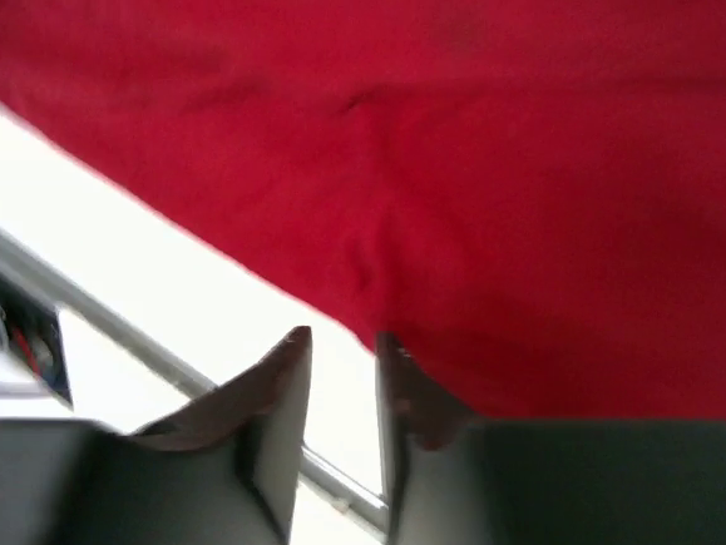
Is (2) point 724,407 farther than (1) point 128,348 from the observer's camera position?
No

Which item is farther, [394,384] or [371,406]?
[371,406]

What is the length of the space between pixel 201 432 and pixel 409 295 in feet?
0.434

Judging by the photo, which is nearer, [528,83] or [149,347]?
[528,83]

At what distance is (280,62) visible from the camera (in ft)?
0.649

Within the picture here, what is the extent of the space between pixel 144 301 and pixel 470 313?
0.777ft

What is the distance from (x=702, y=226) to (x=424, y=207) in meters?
0.087

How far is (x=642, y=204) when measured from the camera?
146mm

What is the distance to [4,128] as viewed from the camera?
0.356m

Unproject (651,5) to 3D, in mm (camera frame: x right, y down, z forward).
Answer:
(75, -70, 129)

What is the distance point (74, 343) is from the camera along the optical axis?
403 millimetres

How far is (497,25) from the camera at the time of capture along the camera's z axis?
150 mm

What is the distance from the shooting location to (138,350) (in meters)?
0.362

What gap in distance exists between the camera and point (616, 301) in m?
0.159

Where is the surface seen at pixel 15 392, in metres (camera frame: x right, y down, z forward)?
(-0.344, 0.119, 0.478)

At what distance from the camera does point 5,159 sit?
37.2 cm

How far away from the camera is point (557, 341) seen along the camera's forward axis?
173mm

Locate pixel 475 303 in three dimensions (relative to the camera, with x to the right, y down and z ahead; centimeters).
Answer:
(4.2, 1.2, 18.4)

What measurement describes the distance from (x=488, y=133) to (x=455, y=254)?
4.4 centimetres

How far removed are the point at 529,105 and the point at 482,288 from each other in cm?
6.4

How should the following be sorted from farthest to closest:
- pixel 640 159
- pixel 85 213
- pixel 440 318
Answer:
pixel 85 213 → pixel 440 318 → pixel 640 159

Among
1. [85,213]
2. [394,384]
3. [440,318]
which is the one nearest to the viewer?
[394,384]
